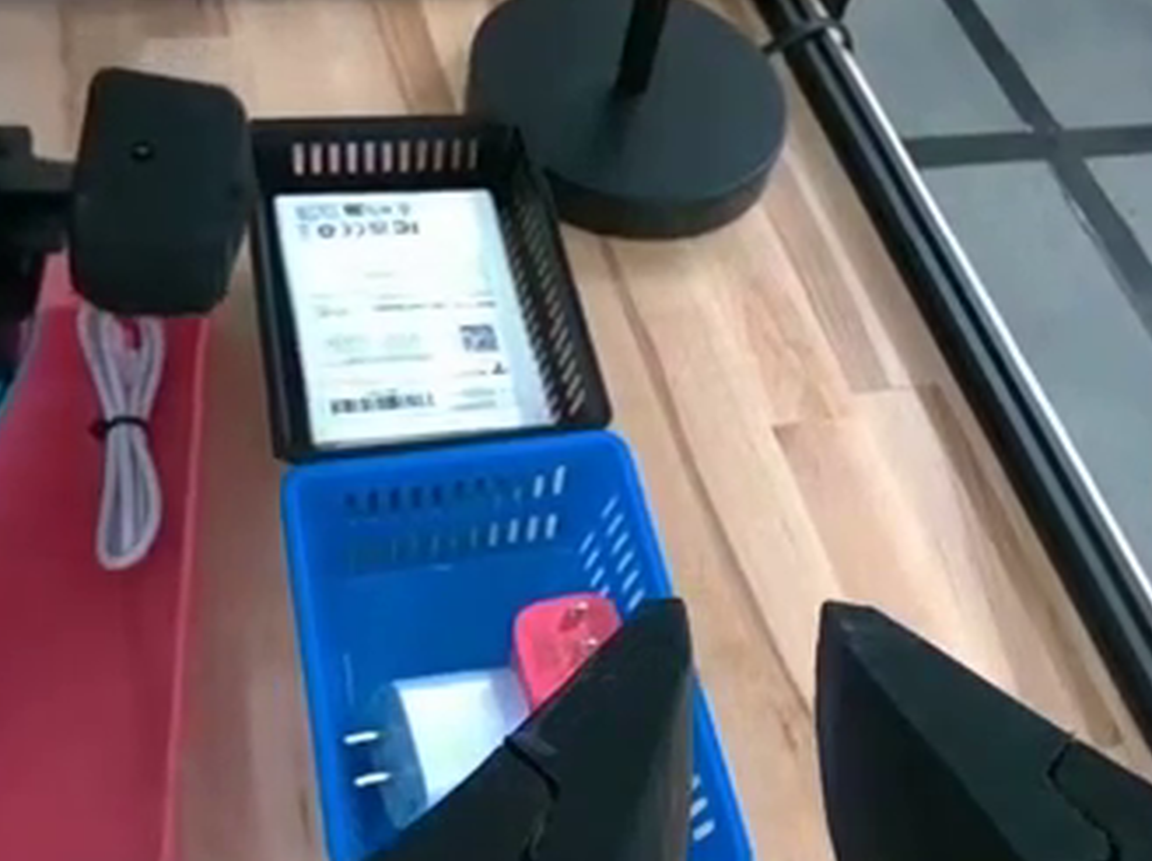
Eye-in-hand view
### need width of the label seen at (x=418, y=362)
8.0 centimeters.

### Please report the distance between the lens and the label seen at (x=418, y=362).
40.3 centimeters.

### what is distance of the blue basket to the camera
39.7 centimeters.

